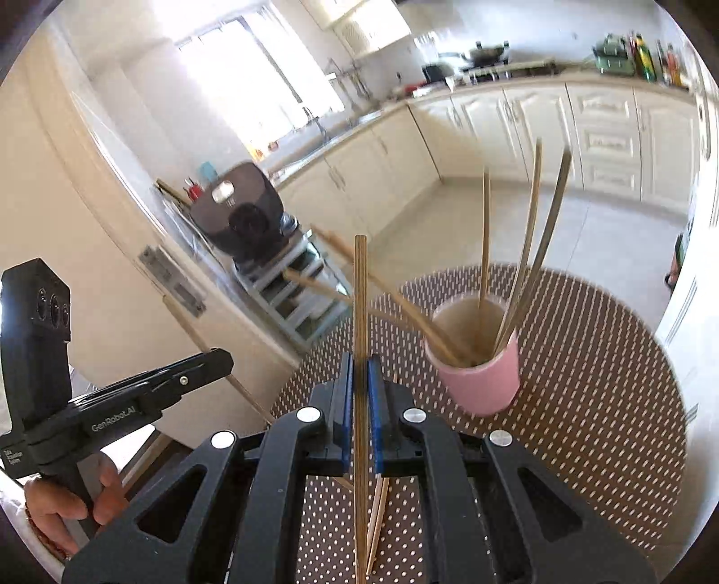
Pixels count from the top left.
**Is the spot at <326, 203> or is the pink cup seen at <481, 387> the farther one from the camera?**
the spot at <326, 203>

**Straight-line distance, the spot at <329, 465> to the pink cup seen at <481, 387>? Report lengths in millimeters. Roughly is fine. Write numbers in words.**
one hundred seventy-nine millimetres

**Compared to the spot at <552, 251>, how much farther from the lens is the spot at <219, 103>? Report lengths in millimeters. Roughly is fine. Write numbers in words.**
three hundred eighty-five millimetres

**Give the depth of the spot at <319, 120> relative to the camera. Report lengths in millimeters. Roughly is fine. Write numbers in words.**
one thousand nine hundred fourteen millimetres

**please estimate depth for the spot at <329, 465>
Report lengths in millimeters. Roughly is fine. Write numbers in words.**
sixty-five millimetres

